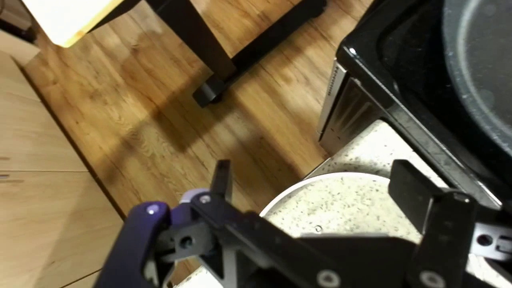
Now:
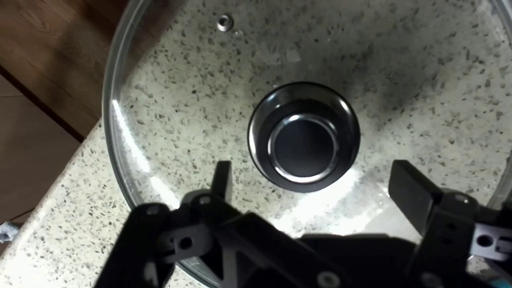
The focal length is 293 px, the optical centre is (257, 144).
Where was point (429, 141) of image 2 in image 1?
out of view
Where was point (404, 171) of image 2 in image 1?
on the gripper
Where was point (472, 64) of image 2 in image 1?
hidden
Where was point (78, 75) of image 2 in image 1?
[135, 160]
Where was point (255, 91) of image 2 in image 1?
hidden
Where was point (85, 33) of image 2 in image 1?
[151, 129]
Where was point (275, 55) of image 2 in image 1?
hidden
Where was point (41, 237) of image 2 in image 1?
out of view
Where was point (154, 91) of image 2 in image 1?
hidden
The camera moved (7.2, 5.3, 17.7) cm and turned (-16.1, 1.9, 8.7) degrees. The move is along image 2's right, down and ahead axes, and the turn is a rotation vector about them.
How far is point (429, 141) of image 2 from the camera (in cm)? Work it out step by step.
In image 1: out of view, so can't triangulate
Depth by eye ~ 18.4 cm
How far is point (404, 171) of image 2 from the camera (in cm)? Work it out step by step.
In image 1: it moves with the camera, so can't triangulate
Depth by eye ~ 14.6 cm
